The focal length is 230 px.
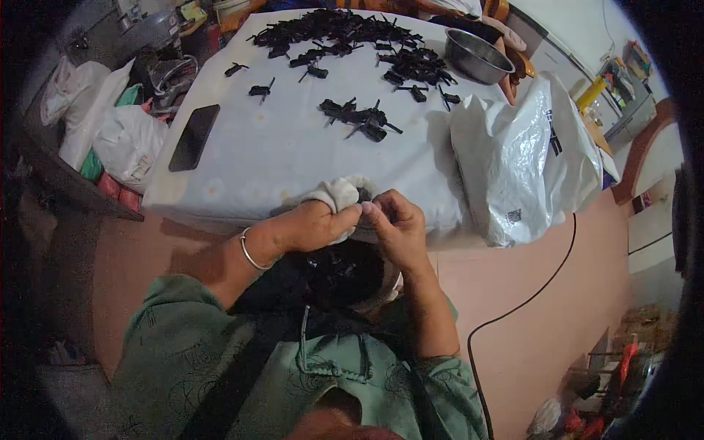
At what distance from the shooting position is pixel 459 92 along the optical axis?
446 millimetres

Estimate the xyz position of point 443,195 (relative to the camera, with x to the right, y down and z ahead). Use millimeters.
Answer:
(168, -38, 354)

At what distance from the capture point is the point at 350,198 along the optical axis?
0.240 meters

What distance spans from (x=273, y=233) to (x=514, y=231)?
379 millimetres

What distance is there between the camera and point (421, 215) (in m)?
0.271

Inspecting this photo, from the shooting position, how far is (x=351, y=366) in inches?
9.12

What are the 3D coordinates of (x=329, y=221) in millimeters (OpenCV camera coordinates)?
(-16, 3, 241)

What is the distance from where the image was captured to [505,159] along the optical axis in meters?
0.278

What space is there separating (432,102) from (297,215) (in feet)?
1.327

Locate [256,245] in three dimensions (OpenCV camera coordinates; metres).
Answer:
(-0.103, 0.032, 0.248)

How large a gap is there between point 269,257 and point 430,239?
11.11 inches

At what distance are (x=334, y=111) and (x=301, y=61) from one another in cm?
21.1

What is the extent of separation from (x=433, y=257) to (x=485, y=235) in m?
0.548

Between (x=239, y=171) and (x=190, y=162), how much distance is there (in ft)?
0.382

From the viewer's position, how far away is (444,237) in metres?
0.387

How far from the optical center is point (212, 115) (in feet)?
1.274

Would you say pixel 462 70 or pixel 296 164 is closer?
pixel 296 164

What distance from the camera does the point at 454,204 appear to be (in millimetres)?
351

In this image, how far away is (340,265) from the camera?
0.682 meters
